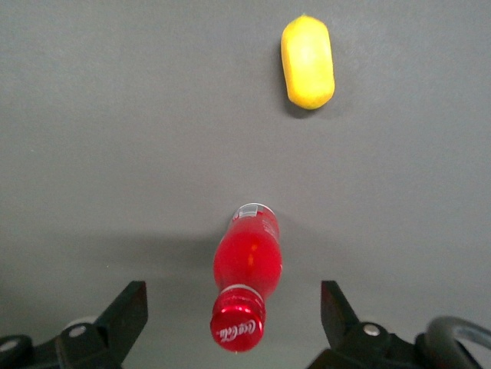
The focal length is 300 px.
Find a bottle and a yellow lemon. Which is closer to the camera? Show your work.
Bottle: pixel (248, 257), depth ~ 19.0 cm
Yellow lemon: pixel (305, 44), depth ~ 26.2 cm
Comparison: 19.0 < 26.2
Closer: bottle
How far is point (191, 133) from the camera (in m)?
0.320
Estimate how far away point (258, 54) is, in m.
0.307
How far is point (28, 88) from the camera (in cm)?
31.8
